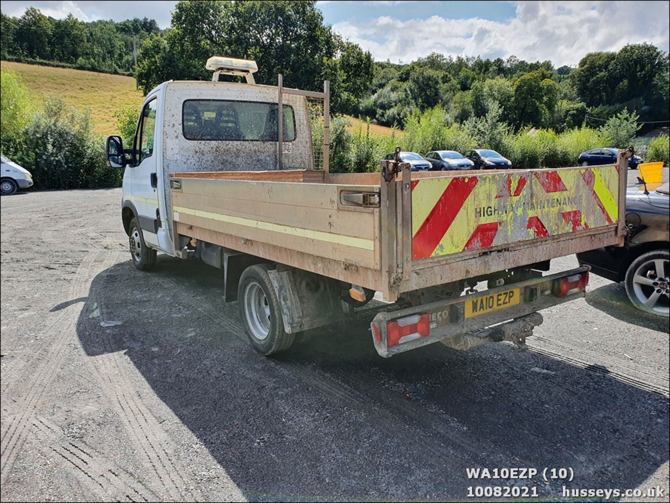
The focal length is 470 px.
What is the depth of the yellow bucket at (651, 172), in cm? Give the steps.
Opposite edges: (637, 169), (663, 169)
True size ≈ 24.7 cm
Size in pixels = 663 − 637 = 26 px
Distance = focal length × true size ÷ size in pixels = 470 × 24.7 ÷ 26 = 446.5 cm
